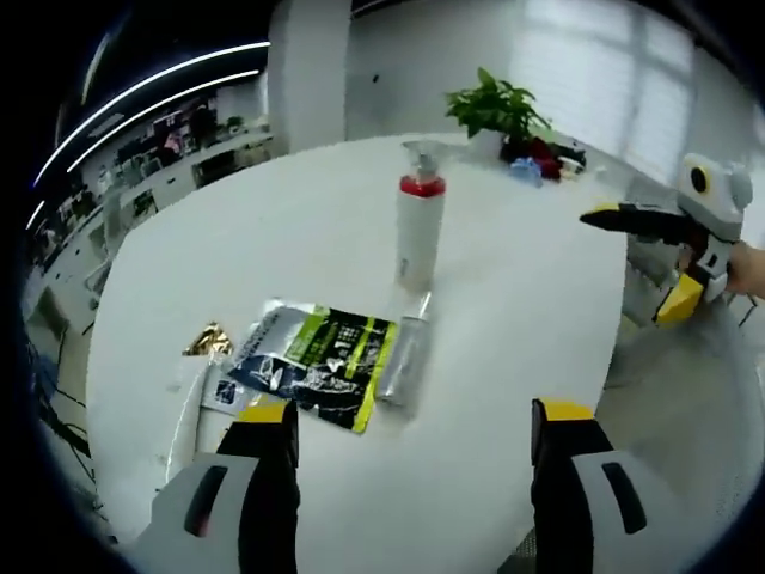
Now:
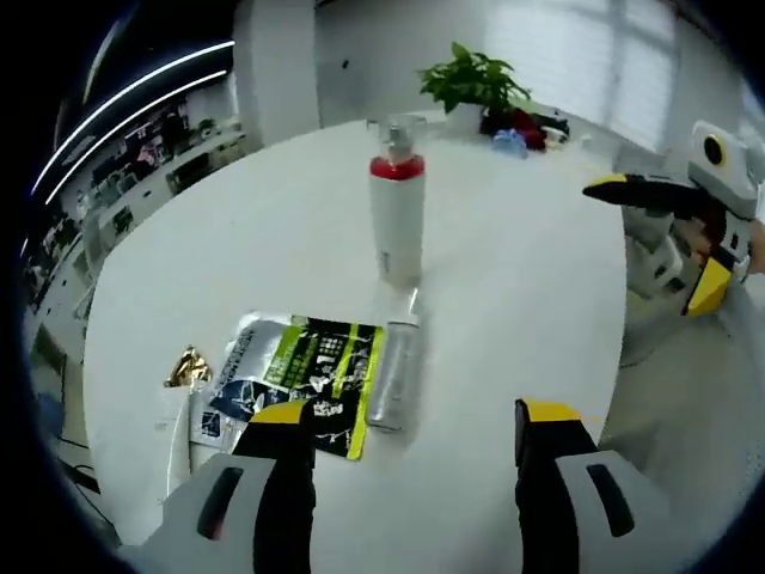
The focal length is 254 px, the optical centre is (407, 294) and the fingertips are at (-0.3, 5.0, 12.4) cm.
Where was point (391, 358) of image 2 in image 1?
[403, 348]
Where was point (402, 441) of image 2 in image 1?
[407, 419]
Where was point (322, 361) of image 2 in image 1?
[339, 346]
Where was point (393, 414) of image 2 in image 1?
[401, 394]
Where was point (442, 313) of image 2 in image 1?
[452, 316]
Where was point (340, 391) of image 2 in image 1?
[352, 373]
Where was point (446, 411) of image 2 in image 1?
[451, 399]
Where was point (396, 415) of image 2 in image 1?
[403, 395]
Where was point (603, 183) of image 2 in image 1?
[599, 211]
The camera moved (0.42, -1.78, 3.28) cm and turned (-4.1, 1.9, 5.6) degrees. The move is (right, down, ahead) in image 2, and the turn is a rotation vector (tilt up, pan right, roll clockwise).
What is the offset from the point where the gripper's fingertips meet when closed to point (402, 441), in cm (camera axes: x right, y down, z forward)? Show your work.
Same point in image 1: (407, 419)
Lens distortion: too large to triangulate
Estimated depth: about 16.3 cm
Right of the camera: about -0.4 cm
Down from the camera: about 10.8 cm
Offset = (right, down, depth) - fingertips = (-0.4, 10.8, 16.3) - (-0.3, 5.0, 12.4) = (-0.1, 5.8, 3.9) cm
Would the fingertips close on that exact spot? no
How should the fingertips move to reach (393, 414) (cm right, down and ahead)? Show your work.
Same point in image 1: (401, 394)
Lens distortion: too large to triangulate
Estimated depth: about 15.1 cm
Right of the camera: about -0.9 cm
Down from the camera: about 7.7 cm
Offset = (right, down, depth) - fingertips = (-0.9, 7.7, 15.1) - (-0.3, 5.0, 12.4) = (-0.6, 2.7, 2.7) cm
Would the fingertips close on that exact spot? no
